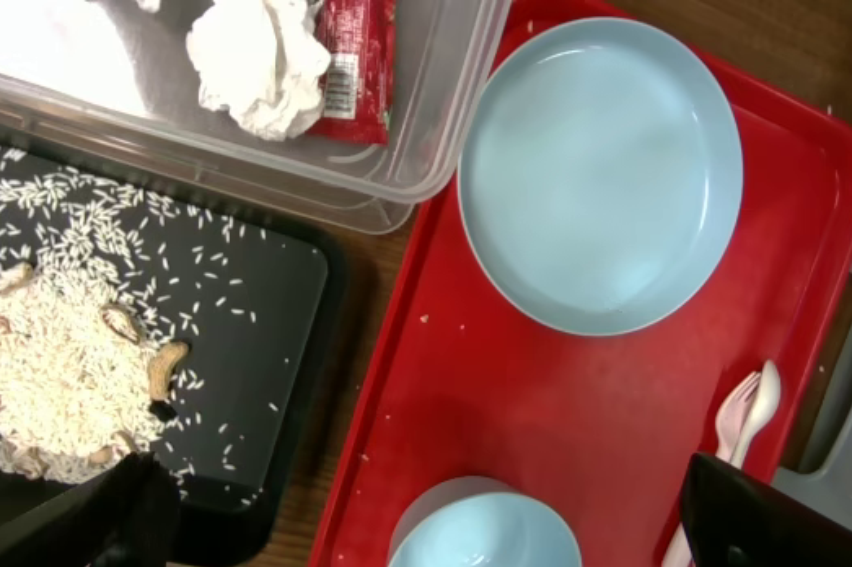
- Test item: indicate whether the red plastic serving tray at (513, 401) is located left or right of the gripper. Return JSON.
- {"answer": "right"}
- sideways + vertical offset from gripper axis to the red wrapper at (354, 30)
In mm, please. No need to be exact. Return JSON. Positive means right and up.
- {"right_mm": -39, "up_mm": 76}
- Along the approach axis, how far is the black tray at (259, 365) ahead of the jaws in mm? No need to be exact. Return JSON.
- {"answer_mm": 183}
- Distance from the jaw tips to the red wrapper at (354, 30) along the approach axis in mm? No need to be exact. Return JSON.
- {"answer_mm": 237}
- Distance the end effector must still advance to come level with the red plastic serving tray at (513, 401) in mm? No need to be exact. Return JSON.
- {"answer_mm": 203}
